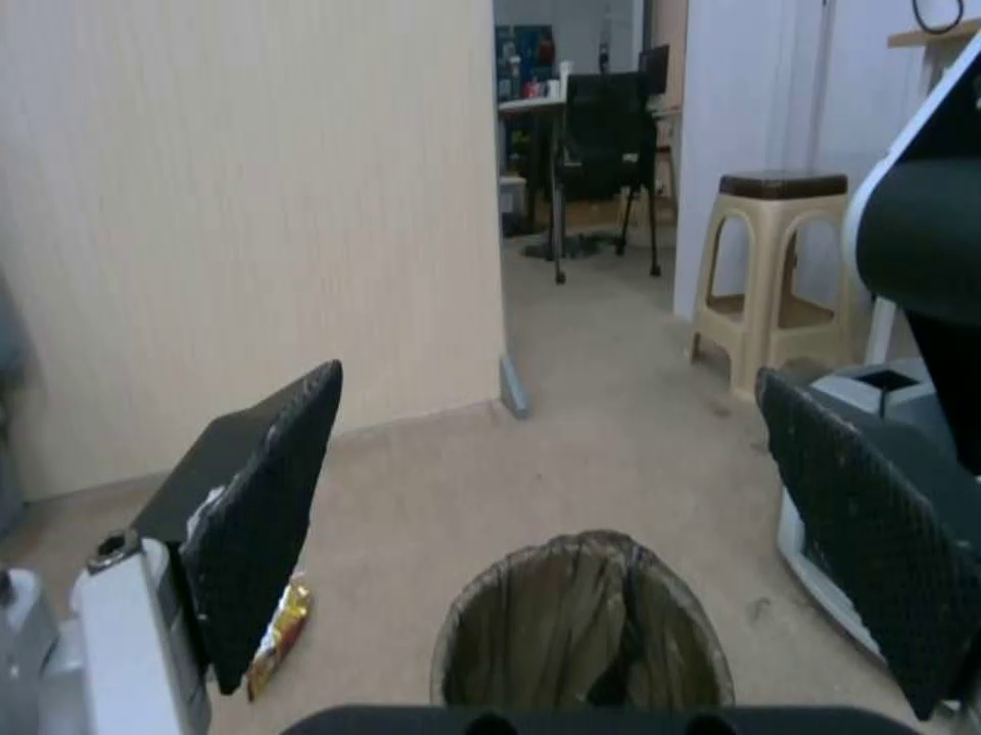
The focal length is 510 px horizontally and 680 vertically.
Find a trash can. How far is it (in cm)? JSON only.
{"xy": [580, 621], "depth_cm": 55.7}
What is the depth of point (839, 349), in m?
1.404
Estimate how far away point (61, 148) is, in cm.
107.9
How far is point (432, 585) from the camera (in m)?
0.921
